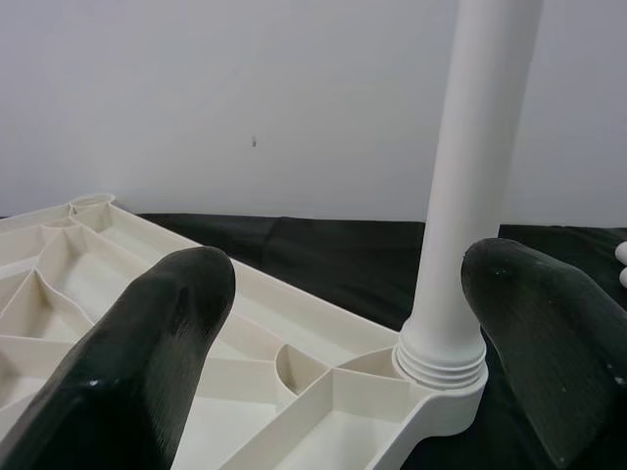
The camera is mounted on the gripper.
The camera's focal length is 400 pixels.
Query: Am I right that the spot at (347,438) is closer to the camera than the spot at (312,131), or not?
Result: Yes.
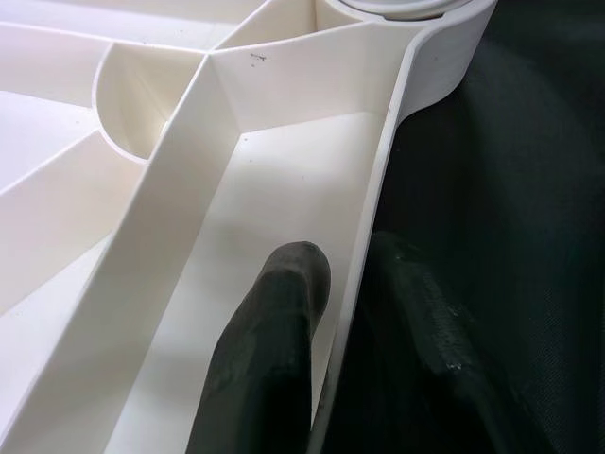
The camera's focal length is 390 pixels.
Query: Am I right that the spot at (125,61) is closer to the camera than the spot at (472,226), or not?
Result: No.
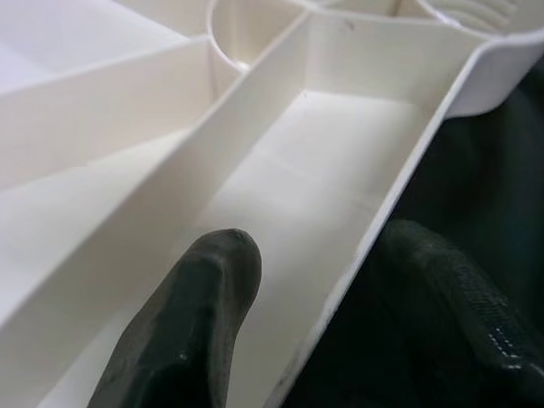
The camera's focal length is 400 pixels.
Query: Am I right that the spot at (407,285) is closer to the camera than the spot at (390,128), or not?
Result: Yes.
